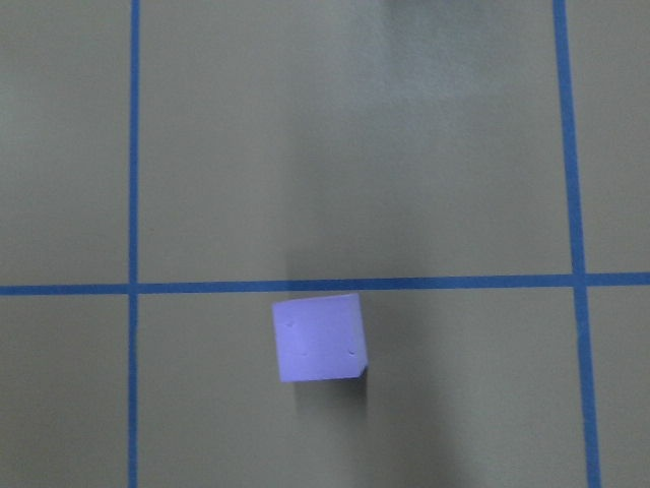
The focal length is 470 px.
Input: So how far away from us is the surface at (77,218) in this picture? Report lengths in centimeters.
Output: 52.8 cm
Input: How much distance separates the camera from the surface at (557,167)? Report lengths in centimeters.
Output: 41.4 cm
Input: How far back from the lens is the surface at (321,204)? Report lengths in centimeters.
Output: 46.3 cm
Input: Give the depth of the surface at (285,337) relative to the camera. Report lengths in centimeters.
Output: 37.3 cm
